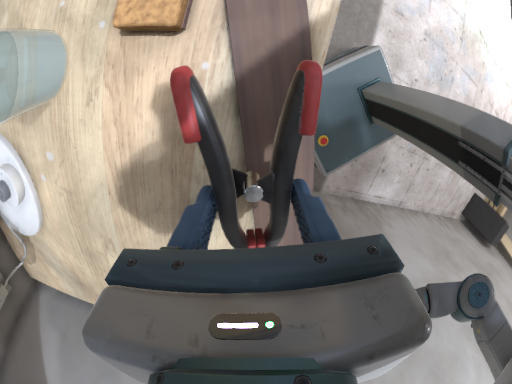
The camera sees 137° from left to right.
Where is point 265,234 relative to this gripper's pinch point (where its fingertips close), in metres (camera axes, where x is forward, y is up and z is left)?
(0.015, -0.035, -0.010)

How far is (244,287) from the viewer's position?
0.061 metres

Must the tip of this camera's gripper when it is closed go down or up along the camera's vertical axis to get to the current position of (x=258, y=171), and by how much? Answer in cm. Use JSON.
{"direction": "up", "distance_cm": 2.2}

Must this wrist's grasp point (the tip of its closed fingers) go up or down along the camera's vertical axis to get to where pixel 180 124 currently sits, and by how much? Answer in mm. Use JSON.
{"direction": "up", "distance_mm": 41}

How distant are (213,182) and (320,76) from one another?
3.77 inches

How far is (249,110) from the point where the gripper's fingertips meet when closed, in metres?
0.077

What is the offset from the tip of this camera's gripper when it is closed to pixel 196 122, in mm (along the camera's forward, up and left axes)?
(-46, 42, 33)

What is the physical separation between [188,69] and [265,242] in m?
0.141

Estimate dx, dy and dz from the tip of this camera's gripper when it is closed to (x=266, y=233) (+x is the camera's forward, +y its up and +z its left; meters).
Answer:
(0.013, -0.034, -0.011)

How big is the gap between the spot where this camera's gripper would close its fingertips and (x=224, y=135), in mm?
73

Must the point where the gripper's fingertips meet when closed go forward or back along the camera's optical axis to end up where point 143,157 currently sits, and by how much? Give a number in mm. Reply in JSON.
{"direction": "forward", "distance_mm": 41}

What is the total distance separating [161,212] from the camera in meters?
0.244

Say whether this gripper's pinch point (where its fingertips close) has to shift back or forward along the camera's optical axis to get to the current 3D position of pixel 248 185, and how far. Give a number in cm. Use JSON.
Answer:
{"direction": "back", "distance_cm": 2.1}

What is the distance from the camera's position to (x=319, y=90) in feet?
0.375

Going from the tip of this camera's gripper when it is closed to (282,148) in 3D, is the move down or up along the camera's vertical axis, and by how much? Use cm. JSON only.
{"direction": "up", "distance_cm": 2.8}

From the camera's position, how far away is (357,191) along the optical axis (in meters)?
1.338

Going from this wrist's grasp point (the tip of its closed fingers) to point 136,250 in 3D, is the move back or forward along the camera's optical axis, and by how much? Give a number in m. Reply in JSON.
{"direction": "back", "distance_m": 0.087}

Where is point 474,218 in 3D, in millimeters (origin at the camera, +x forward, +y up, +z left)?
(1443, -290, -2393)

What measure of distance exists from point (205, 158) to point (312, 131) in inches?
2.72

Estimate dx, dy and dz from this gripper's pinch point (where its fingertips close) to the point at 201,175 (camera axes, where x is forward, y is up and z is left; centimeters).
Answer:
(5.8, 1.9, 5.6)
